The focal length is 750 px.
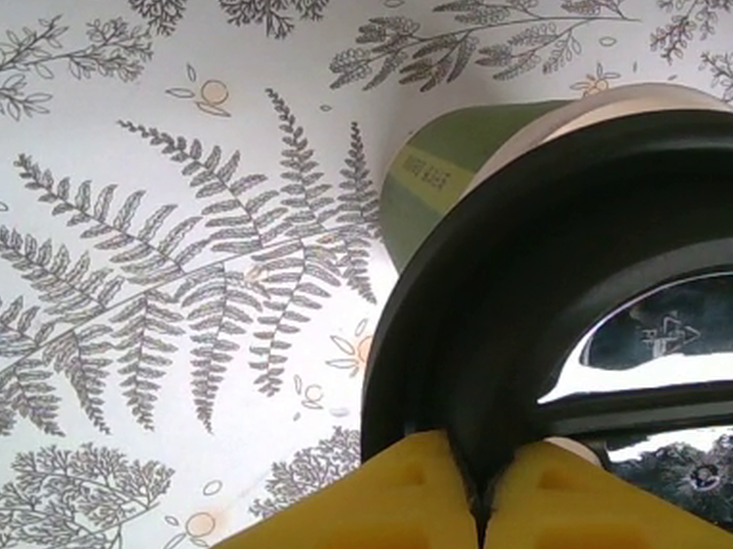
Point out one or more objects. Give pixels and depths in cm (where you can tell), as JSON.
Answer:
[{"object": "black lid", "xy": [670, 340], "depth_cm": 8.6}, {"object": "coffee cup", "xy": [455, 164]}]

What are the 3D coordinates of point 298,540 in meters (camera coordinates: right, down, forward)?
(-0.006, 0.024, 0.072)

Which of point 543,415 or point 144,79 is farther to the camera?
point 144,79

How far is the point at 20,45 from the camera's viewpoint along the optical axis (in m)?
0.215

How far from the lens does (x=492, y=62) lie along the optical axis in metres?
0.243

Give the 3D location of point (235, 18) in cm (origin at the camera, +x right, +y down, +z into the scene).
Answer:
(-3.9, -7.6, 22.3)

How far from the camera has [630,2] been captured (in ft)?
0.809

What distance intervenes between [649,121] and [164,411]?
204mm

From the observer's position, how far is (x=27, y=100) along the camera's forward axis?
21.9 centimetres

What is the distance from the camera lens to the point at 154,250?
239mm

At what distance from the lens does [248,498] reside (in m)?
0.270

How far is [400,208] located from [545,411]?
14.3cm

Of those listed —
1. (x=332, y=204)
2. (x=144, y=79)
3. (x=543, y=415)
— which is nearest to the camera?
(x=543, y=415)

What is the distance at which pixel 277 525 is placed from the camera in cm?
7.5

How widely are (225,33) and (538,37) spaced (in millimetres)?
102

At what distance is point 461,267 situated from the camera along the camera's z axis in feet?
0.300

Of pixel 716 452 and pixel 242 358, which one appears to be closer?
pixel 716 452

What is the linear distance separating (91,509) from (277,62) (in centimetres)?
15.4
